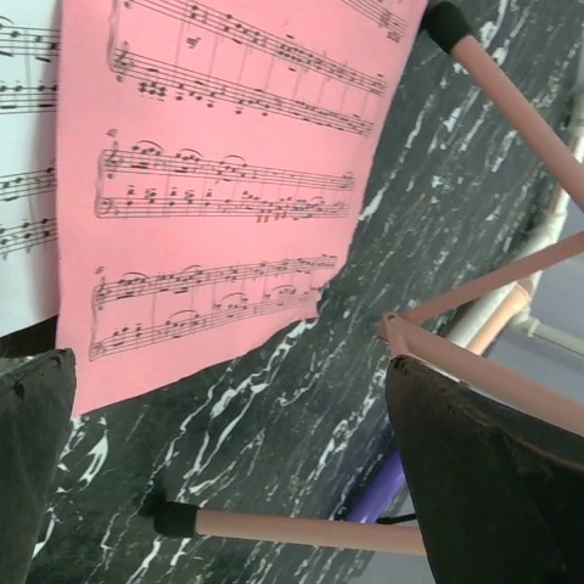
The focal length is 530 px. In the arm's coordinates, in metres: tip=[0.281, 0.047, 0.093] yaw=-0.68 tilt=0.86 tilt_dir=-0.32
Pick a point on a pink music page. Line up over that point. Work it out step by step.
Pink music page: at (225, 94)
Spot straight below the gripper: (90, 272)
Error right in the picture ~ 0.075 m
Error up in the picture ~ 0.047 m
Picture right, in the arm's axes = (cos(yaw), sin(yaw)) = (cos(-0.68), sin(-0.68)) = (0.778, -0.629)
Picture up, in the arm's axes = (-sin(yaw), cos(yaw)) = (0.629, 0.778)
Move = error right * picture right + error up * picture up = 0.075 * (0.778, -0.629) + 0.047 * (0.629, 0.778) = (0.088, -0.011) m
Goal = tip + move = (0.281, 0.047) + (0.088, -0.011) = (0.369, 0.036) m
Length of the move = sqrt(0.088**2 + (-0.011)**2) = 0.089 m
Lined up before the move (within 0.02 m)? 0.089 >= 0.02, so no
